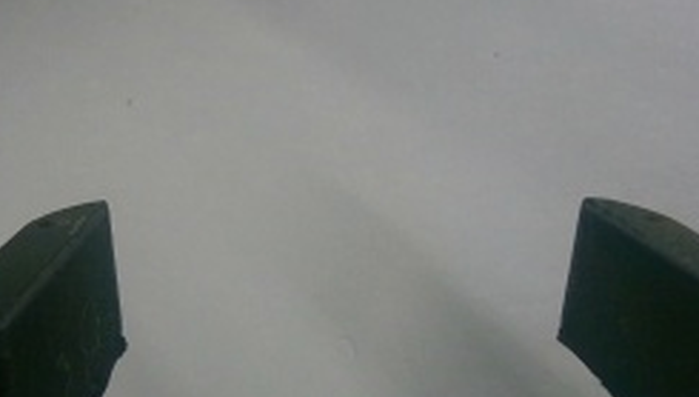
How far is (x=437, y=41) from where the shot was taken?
182 millimetres

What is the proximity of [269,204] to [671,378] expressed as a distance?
0.111 meters

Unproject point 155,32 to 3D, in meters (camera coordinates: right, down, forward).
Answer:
(-0.066, -0.056, 0.211)

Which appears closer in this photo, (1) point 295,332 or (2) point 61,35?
(1) point 295,332

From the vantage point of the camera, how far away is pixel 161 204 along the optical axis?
177mm

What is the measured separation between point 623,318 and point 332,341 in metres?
0.073

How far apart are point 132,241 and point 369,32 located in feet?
0.304

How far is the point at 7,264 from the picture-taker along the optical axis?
77 mm

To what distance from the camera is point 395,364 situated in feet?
0.461

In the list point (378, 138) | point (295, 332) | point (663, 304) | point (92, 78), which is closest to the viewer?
point (663, 304)

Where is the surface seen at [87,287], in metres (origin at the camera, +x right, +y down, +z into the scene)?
(-0.038, 0.013, 0.086)

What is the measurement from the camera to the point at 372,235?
6.20 inches

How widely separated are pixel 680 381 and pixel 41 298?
0.079m

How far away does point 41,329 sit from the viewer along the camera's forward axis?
7.2 centimetres

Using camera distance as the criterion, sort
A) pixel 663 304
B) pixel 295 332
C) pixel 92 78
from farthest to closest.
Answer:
pixel 92 78 > pixel 295 332 > pixel 663 304

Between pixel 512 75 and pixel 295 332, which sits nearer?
pixel 295 332

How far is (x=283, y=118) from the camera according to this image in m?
0.181

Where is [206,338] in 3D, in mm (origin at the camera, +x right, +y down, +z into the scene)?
(-36, 36, 154)

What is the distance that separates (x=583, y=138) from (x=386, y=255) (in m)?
0.056

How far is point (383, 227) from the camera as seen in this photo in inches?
6.22

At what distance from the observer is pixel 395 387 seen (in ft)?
0.453

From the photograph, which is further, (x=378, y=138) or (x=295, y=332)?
(x=378, y=138)

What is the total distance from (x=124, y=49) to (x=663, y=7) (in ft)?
0.533
